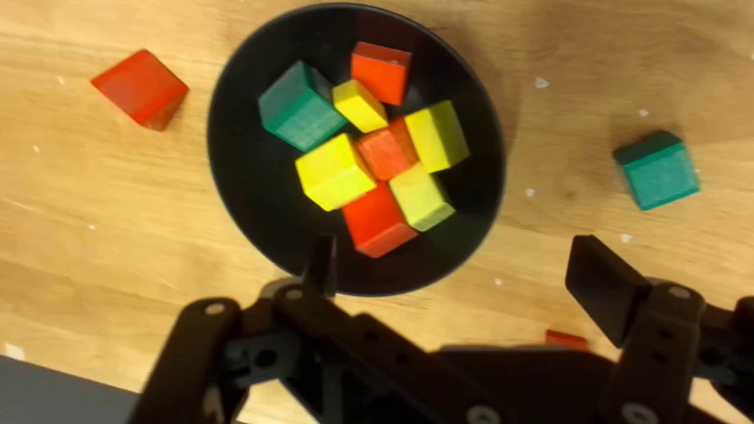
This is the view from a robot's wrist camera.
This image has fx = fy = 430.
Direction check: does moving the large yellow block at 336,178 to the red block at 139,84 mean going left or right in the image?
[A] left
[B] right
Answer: A
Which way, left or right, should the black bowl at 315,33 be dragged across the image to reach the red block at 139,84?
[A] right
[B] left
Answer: B
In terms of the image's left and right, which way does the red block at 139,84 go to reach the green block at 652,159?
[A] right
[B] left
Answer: A
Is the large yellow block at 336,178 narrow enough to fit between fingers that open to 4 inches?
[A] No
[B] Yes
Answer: B
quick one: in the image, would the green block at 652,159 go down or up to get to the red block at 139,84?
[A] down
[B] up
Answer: B
